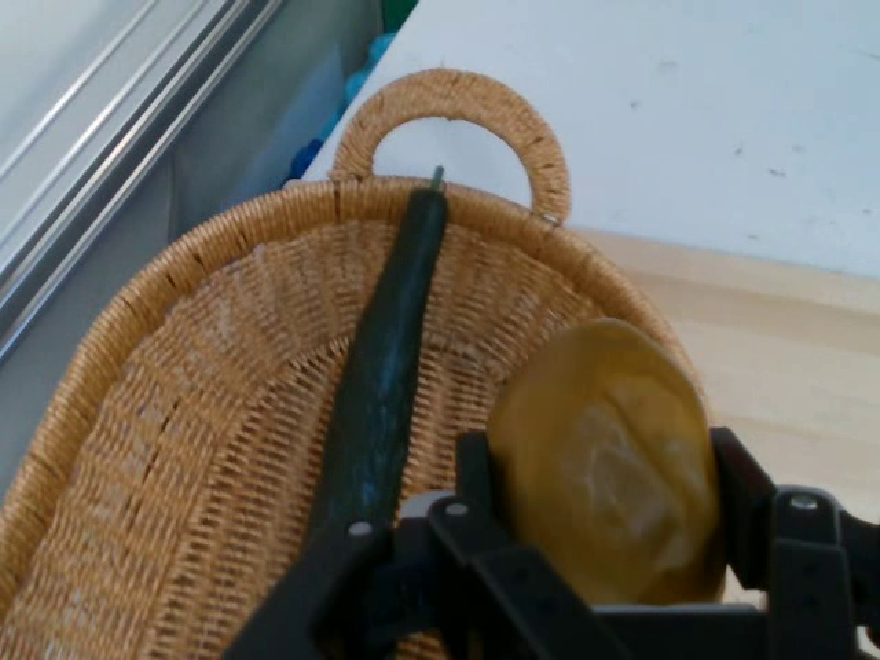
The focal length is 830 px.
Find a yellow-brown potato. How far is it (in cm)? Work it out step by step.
Pixel: (611, 462)
Edge pixels: (503, 486), (711, 450)
Size in pixels = √((711 - 503)² + (486 - 450)²) = 211 px
Actual size ≈ 4.2 cm
Distance from the camera = focal length × actual size / size in pixels = 830 × 4.2 / 211 = 16.5 cm
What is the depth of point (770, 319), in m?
0.429
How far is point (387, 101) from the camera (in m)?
0.349
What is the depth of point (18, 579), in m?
0.319
